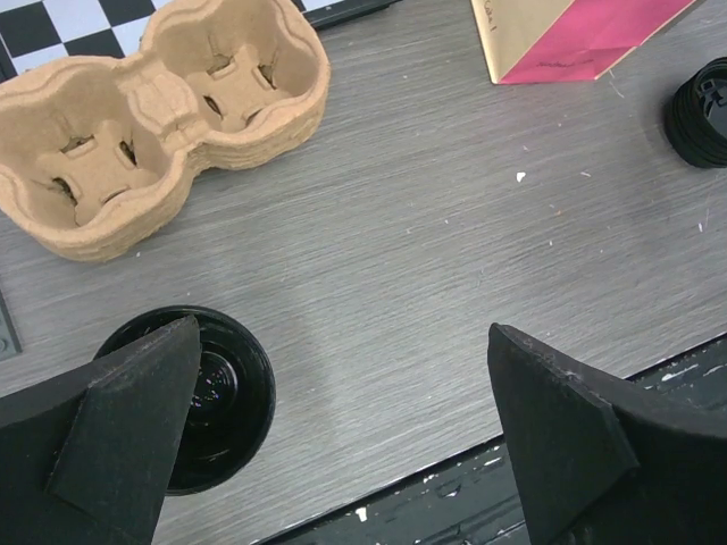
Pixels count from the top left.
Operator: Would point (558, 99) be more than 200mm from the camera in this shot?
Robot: yes
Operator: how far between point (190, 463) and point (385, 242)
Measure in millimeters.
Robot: It comes to 219mm.
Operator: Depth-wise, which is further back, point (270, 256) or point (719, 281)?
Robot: That would be point (719, 281).
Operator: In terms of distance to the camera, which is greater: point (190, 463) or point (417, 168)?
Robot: Point (417, 168).
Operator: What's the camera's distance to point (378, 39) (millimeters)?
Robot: I'd say 422mm.
